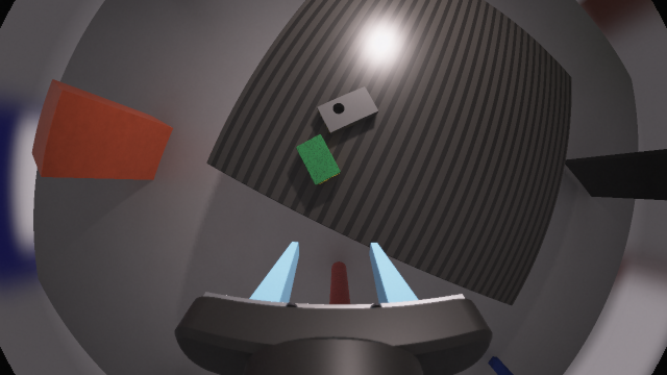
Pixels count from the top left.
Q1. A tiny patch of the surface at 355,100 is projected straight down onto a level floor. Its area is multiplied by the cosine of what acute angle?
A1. 0°

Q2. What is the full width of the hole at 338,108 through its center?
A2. 1.0 inches

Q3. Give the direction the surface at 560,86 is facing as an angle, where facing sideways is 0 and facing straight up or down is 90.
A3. 90°

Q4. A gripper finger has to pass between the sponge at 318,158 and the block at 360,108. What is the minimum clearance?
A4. 0.8 inches

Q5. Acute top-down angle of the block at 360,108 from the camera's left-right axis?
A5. 26°

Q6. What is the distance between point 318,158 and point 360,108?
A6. 5.7 inches

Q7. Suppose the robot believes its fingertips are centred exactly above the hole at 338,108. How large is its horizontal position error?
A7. 8.3 inches

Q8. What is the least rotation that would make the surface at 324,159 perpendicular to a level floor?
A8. 90°

